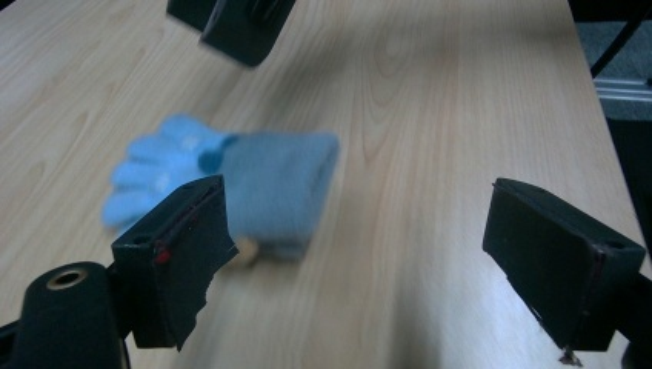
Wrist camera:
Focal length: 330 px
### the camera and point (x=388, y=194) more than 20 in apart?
No.

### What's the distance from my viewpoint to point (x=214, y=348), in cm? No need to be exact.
14 cm.

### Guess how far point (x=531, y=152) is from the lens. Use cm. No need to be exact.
18 cm.

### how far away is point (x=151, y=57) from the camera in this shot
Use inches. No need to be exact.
11 in.

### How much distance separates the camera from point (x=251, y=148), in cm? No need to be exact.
19 cm.

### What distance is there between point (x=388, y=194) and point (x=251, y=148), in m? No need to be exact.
0.08 m.

